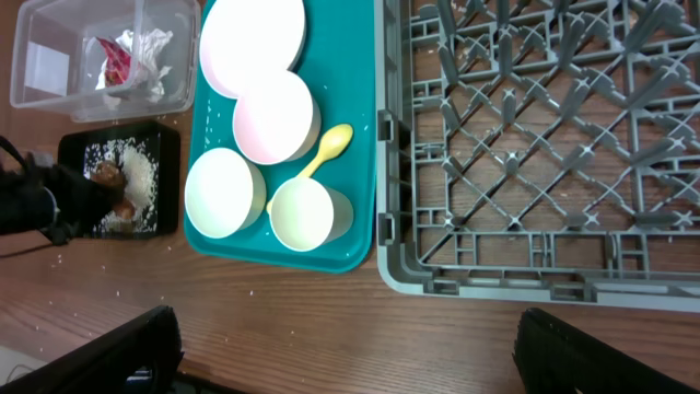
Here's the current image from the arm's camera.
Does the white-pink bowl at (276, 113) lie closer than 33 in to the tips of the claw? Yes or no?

yes

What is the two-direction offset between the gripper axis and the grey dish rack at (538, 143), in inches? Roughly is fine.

right 7, then down 1

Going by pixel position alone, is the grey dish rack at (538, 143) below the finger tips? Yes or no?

no

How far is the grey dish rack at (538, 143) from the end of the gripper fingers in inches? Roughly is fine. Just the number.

13

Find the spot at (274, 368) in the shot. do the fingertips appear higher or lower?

higher

